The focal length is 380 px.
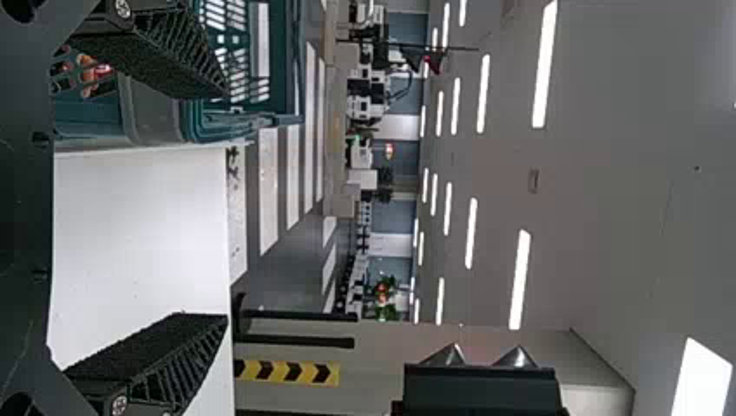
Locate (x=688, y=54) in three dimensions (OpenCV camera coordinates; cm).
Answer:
(179.0, -85.1, 208.8)

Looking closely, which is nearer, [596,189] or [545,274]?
[596,189]

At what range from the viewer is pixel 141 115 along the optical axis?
0.208m

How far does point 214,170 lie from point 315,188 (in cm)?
516.8

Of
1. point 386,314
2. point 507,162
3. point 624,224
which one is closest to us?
point 624,224

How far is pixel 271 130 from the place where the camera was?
343.4 cm

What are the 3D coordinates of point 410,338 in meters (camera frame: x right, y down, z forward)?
(0.331, 1.041, 2.942)

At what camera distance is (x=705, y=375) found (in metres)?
1.873

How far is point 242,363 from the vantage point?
249.5 centimetres

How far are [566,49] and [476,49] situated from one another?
3387 mm

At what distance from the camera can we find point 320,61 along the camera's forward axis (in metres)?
5.660

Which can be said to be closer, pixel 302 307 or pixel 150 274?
pixel 150 274

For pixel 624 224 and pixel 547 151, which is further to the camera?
pixel 547 151

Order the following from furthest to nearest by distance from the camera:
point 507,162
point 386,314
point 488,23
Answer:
point 386,314
point 488,23
point 507,162

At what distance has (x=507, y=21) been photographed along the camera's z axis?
17.380ft

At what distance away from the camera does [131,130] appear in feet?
0.688

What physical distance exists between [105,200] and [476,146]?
674.5cm

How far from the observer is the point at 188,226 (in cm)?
53.2

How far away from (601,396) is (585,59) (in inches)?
102.39

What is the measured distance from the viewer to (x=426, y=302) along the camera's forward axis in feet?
31.640

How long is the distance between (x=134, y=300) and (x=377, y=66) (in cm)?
952.2

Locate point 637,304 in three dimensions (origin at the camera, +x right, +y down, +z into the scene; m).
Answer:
(1.726, 0.629, 2.387)

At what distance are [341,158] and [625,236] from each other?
5562 mm
